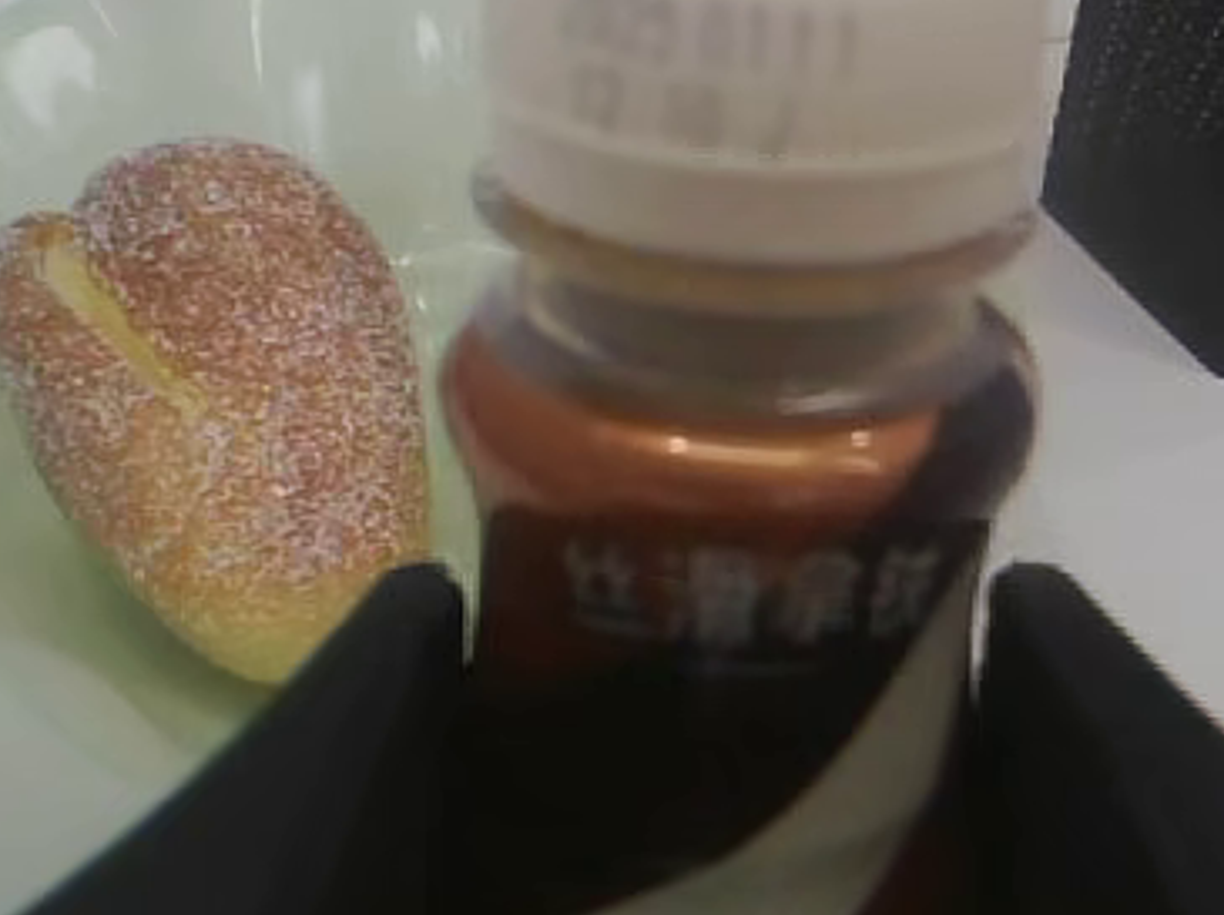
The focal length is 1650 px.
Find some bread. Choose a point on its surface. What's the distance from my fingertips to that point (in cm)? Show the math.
Where the fingertips would meet: pixel (726, 685), depth ≈ 12.0 cm
Bread: pixel (202, 353), depth ≈ 24.2 cm
Forward = object depth − fingertip depth = 24.2 − 12.0 = 12.2 cm
Right of the fingertips ≈ -7.4 cm
Down from the fingertips ≈ -1.7 cm
Total distance = √(forward² + right² + down²) = √(12.2² + (-7.4)² + (-1.7)²) = 14.4 cm
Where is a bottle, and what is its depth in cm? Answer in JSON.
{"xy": [739, 397], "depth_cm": 9.4}
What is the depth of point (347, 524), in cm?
23.8
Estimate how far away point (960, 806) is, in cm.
10.8
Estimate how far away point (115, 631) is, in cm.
25.7
